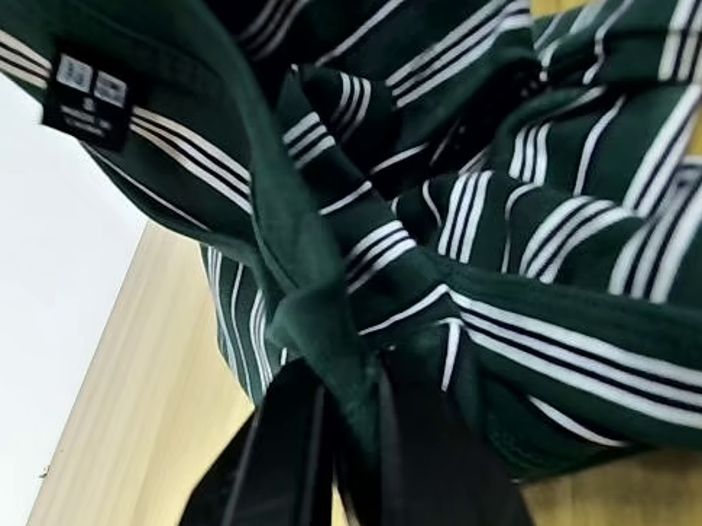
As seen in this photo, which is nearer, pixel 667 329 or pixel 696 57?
pixel 667 329

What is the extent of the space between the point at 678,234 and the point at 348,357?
0.237ft

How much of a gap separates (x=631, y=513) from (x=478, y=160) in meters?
0.11

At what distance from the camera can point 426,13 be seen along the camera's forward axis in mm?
130

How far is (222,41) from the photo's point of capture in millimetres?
90

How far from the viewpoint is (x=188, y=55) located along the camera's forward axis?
9.3 cm

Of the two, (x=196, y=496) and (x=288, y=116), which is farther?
(x=288, y=116)

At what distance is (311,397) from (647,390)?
6.1 cm

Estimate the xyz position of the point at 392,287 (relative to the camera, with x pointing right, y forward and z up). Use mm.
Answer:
(10, 107, -6)

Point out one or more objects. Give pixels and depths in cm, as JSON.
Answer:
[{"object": "small black label", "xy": [90, 93], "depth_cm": 10.1}]

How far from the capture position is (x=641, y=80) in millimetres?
122

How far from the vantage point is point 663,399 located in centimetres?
7.8

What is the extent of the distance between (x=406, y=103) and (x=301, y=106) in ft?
0.12

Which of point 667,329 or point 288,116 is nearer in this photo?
point 667,329

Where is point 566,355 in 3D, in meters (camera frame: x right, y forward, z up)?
(0.042, 0.084, -0.018)

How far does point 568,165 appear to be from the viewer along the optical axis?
4.90 inches

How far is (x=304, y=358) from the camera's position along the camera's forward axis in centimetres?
8.3

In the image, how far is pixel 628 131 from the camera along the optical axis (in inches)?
4.58
